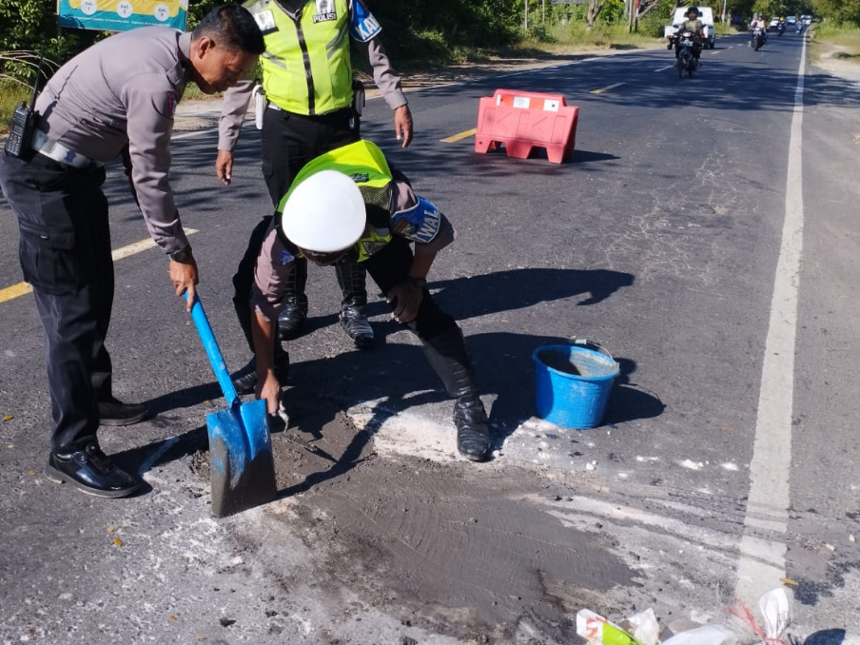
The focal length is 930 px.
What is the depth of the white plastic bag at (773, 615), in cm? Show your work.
Edges: (775, 588), (775, 639)
Actual size: about 13.5 cm
Apparent size = 639 - 588 = 51 px
Distance = focal length * actual size / apparent size = 930 * 13.5 / 51 = 246.2 cm
